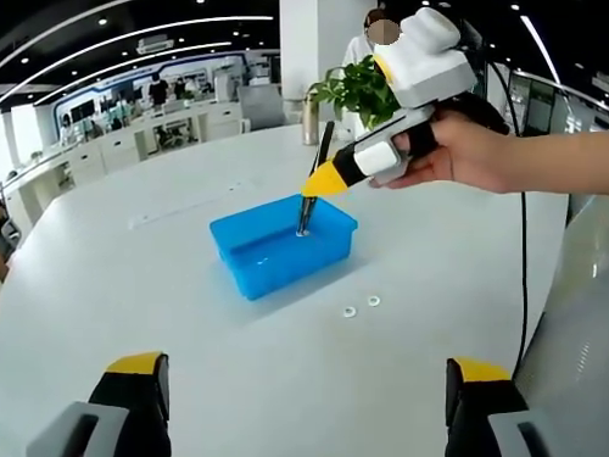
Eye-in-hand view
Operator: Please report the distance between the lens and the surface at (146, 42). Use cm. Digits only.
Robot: 308.9
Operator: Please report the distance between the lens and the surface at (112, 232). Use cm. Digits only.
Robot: 43.7
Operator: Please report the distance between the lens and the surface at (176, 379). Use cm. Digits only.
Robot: 20.3
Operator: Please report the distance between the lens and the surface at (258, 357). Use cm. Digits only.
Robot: 23.1
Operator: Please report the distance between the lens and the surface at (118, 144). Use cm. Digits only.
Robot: 180.6
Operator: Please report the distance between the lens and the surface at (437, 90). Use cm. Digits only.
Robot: 15.4
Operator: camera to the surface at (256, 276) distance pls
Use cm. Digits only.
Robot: 27.8
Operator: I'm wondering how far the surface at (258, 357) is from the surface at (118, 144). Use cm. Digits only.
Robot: 244.7
